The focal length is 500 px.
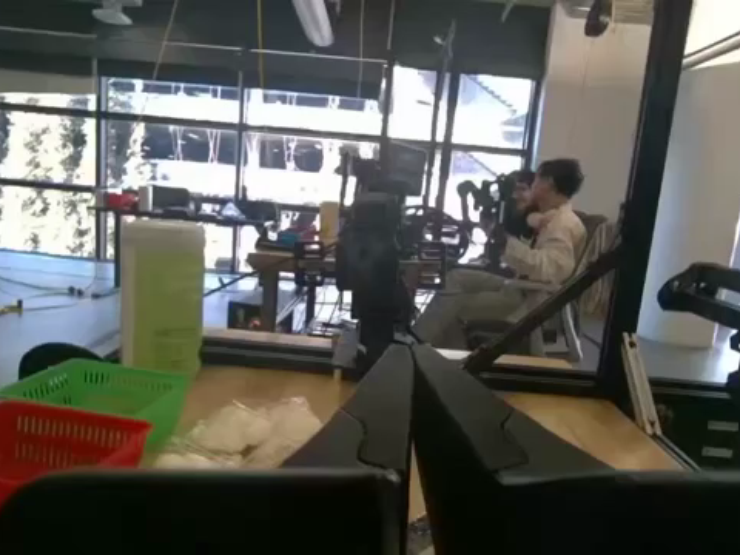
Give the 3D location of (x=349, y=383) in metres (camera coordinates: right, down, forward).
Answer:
(-0.031, 0.154, 0.727)

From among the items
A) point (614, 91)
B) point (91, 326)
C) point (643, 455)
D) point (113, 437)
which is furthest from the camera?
point (614, 91)

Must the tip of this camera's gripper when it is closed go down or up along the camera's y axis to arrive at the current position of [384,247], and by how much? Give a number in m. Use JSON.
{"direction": "up", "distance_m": 0.056}

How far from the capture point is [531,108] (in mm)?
4280

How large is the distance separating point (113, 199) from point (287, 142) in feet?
5.26

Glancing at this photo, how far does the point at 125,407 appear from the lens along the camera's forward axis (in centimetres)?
56.0

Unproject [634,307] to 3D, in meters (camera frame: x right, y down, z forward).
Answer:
(0.388, 0.044, 0.729)

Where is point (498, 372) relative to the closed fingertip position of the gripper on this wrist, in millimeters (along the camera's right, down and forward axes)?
(190, 128, 667)

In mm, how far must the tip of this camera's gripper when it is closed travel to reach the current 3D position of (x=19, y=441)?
494

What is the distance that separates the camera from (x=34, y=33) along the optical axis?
4274mm

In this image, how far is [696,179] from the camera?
3.91 metres

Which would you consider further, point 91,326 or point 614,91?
point 614,91

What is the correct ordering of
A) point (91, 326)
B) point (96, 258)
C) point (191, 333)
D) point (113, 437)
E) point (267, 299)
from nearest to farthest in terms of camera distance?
point (113, 437), point (191, 333), point (267, 299), point (91, 326), point (96, 258)

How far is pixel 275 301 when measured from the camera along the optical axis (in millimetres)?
2034

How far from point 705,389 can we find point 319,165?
3853 mm

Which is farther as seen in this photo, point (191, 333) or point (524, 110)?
point (524, 110)

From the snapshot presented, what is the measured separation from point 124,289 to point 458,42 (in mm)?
4259

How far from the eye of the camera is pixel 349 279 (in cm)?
60.0

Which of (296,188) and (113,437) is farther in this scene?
(296,188)

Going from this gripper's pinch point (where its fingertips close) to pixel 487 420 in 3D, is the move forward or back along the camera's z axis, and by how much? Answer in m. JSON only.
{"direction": "back", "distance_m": 0.039}

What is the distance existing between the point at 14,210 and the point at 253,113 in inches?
93.20

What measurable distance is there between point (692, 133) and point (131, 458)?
458.2 cm

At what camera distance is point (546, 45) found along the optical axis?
4185 millimetres

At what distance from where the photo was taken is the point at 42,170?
4.43m

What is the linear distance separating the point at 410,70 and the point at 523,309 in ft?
8.94

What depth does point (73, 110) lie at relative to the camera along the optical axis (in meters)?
4.36

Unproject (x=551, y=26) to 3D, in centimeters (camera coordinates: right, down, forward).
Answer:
(150.0, -207.6, 412.3)
